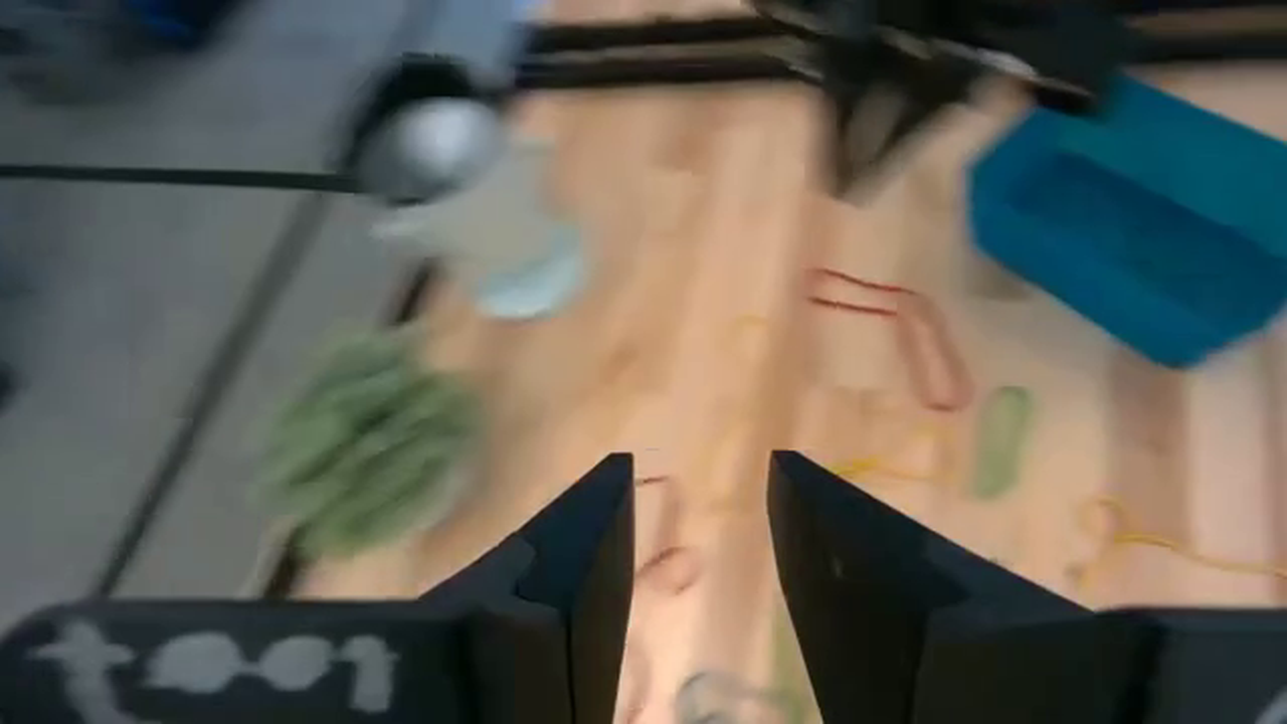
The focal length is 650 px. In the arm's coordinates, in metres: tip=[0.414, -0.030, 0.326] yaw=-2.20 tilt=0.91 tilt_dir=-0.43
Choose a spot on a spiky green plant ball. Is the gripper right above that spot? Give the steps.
Spiky green plant ball: pixel (377, 425)
Spot straight below the gripper: (805, 676)
Error right in the picture ~ -0.242 m
Error up in the picture ~ 0.138 m
Picture right, in the arm's axes = (cos(yaw), sin(yaw)) = (cos(-2.20), sin(-2.20)) = (-0.589, -0.808)
Picture up, in the arm's axes = (-sin(yaw), cos(yaw)) = (0.808, -0.589)
Move = error right * picture right + error up * picture up = -0.242 * (-0.589, -0.808) + 0.138 * (0.808, -0.589) = (0.254, 0.114) m
Goal = tip + move = (0.414, -0.030) + (0.254, 0.114) = (0.668, 0.084) m
Length of the move = sqrt(0.254**2 + 0.114**2) = 0.278 m
Lined up (within 0.02 m)? 0.278 >= 0.02, so no
